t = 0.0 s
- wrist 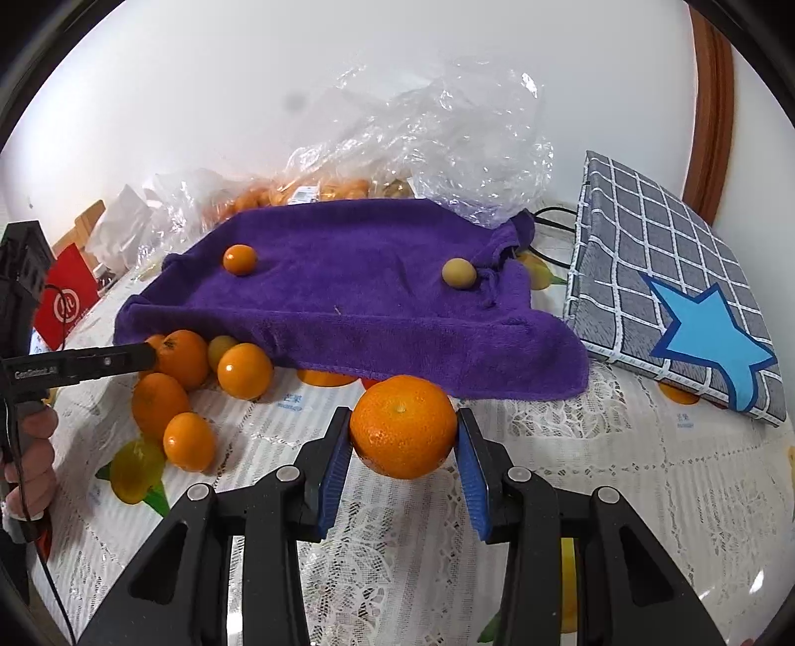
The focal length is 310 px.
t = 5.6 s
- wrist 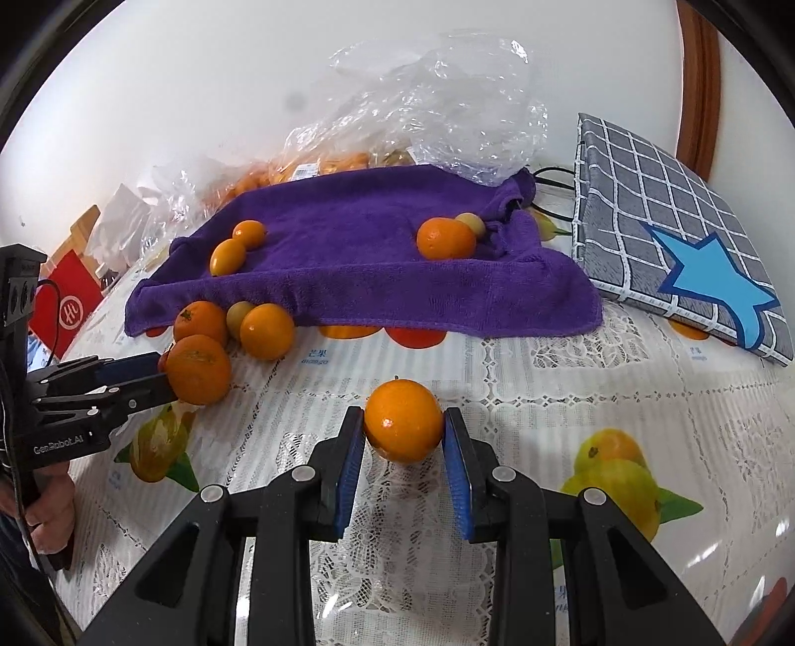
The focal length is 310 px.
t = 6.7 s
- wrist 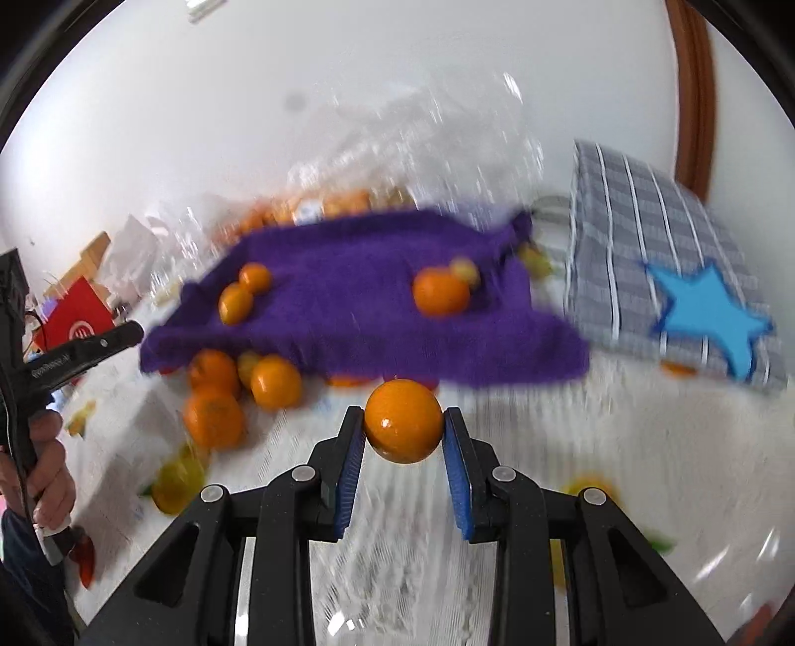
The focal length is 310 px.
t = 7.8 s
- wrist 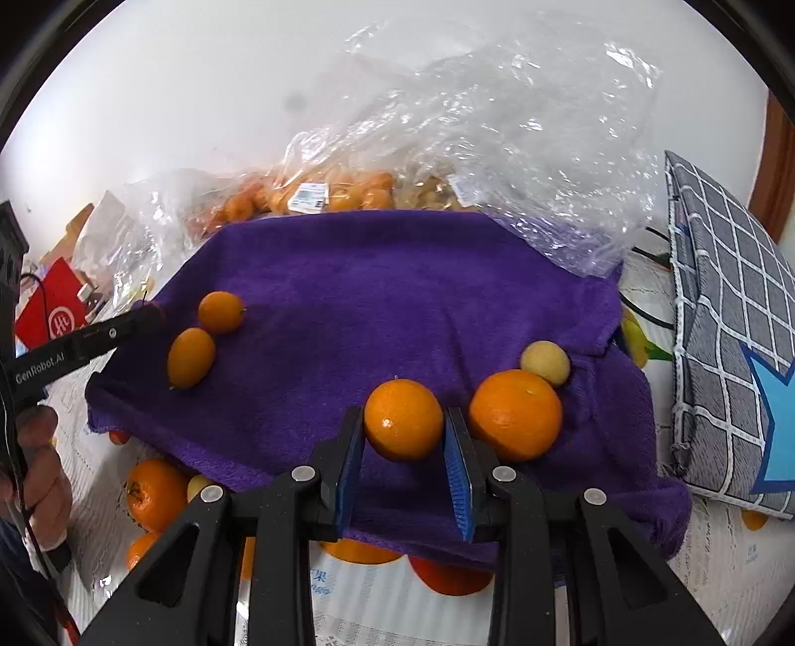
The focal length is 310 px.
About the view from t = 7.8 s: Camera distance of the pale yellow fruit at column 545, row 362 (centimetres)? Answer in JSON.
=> {"value_cm": 13.4}
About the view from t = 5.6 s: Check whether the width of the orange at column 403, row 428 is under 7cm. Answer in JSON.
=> {"value": true}
